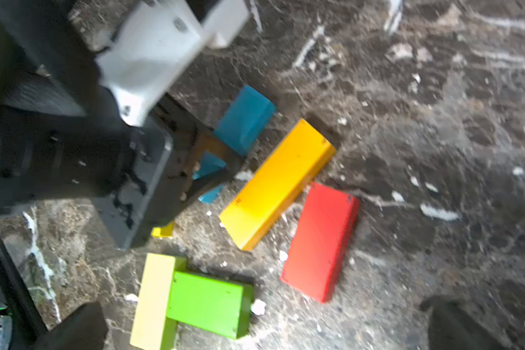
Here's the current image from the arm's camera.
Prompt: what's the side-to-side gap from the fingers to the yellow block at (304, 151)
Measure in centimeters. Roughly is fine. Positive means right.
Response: 3

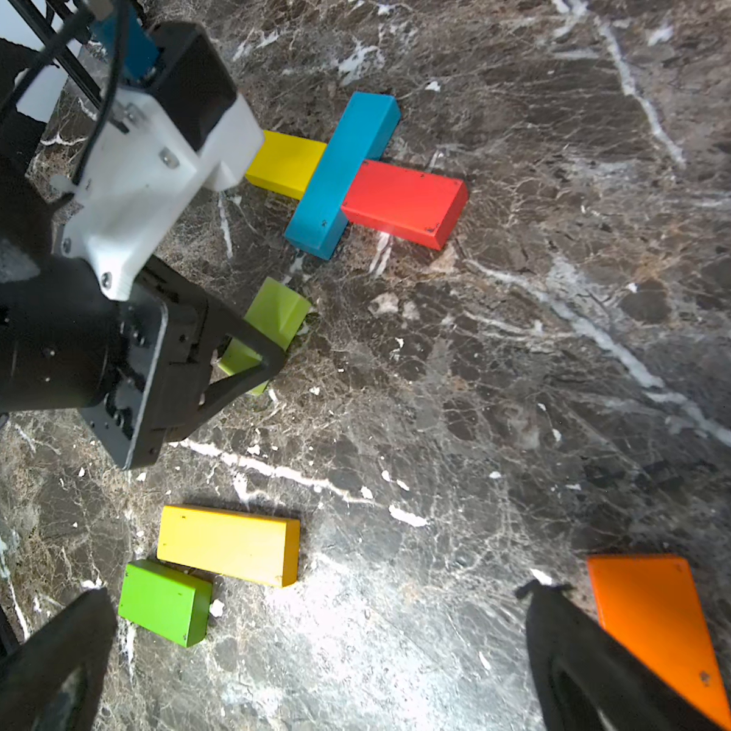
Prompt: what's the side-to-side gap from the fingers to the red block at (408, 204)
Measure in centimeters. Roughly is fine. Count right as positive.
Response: 5

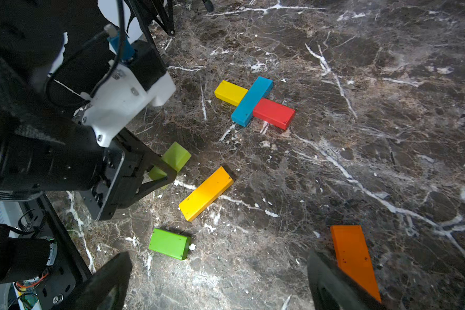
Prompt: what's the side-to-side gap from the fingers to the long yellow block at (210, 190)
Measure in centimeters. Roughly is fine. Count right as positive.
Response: -1

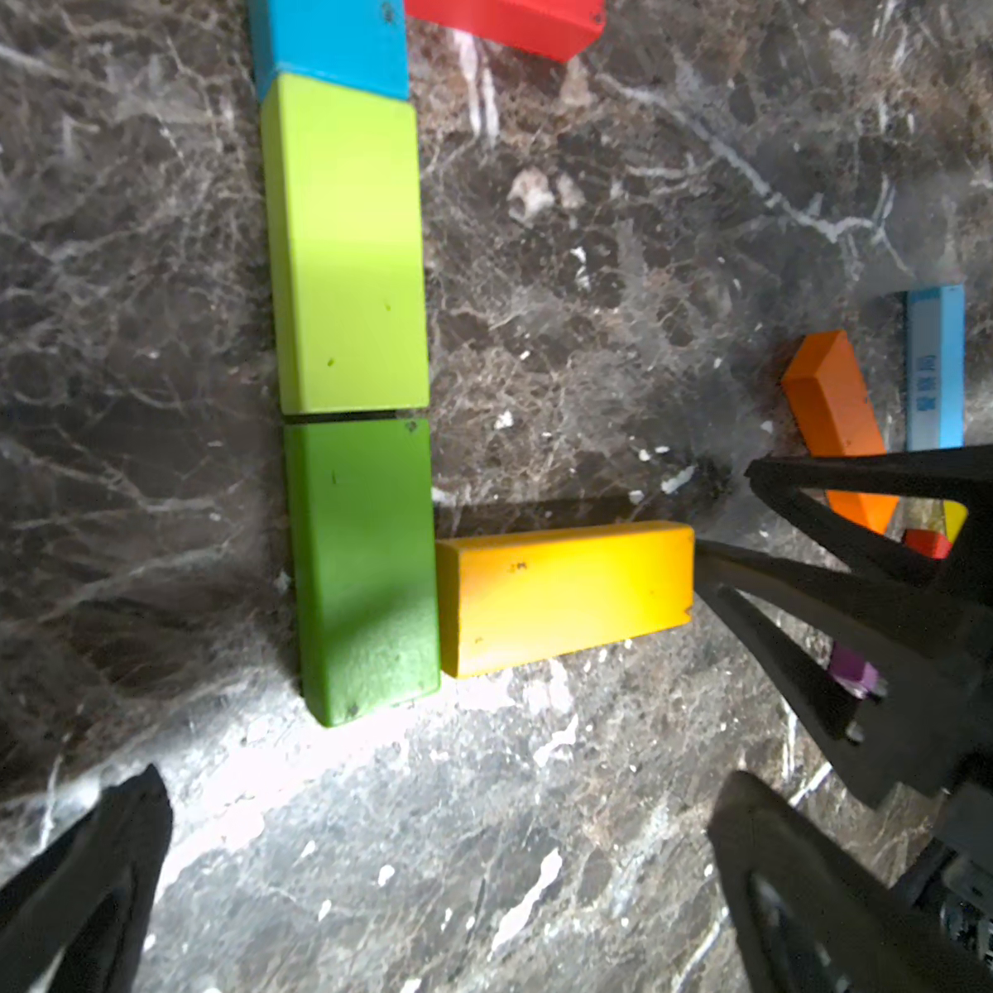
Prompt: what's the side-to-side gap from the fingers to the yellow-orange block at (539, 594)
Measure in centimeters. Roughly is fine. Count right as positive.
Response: 3

